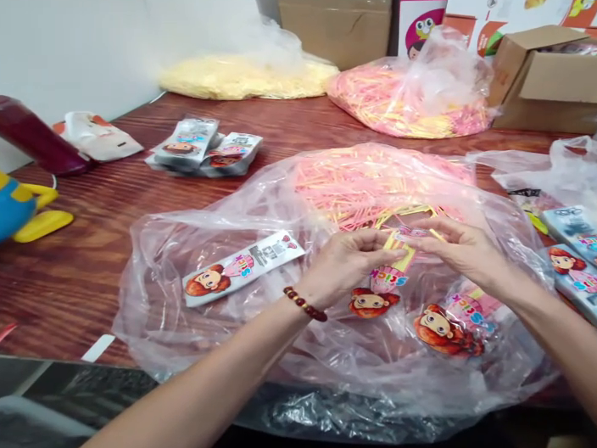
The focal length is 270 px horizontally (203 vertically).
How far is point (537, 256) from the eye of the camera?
315 millimetres

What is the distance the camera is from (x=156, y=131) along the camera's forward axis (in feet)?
2.443

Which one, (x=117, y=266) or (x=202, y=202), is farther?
(x=202, y=202)

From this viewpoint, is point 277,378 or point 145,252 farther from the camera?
point 145,252

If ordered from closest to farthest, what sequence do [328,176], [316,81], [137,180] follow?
[328,176] < [137,180] < [316,81]

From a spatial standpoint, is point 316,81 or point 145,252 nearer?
point 145,252

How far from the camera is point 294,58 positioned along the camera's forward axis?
79.5 cm

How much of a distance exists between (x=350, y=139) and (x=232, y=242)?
43.4cm

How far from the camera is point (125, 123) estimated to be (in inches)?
32.07

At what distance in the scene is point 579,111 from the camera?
45.9cm

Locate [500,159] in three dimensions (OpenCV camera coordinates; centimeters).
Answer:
(45.0, -19.1, 48.5)

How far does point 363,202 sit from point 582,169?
43.1 cm

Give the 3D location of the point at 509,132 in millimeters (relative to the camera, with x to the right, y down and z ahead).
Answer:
(608, -352, 605)

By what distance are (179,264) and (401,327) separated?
0.342 meters

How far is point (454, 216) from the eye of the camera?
438 millimetres

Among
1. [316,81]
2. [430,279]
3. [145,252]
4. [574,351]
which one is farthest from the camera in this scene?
[316,81]

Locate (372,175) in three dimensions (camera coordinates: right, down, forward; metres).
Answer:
(0.142, -0.124, 0.482)

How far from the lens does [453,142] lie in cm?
61.7

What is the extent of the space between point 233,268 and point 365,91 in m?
0.689

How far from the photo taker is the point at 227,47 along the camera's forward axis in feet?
2.705

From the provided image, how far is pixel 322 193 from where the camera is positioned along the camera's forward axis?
1.628ft

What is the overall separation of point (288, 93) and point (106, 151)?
53.6 cm

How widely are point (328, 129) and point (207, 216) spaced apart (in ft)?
1.515
